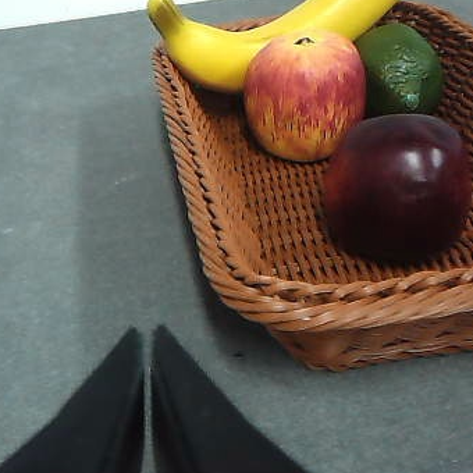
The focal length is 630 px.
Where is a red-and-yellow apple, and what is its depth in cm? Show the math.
Position in the image: (306, 78)
Opposite edges: (304, 29), (304, 160)
Span in pixels = 160 − 29 = 131 px
Physical span ≈ 7.5 cm
Distance = focal length × physical span / span in pixels = 630 × 7.5 / 131 = 36.1 cm
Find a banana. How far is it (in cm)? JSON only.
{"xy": [213, 54], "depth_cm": 38.8}
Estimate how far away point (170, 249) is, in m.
0.34
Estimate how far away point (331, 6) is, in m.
0.40
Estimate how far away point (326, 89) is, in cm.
34.0
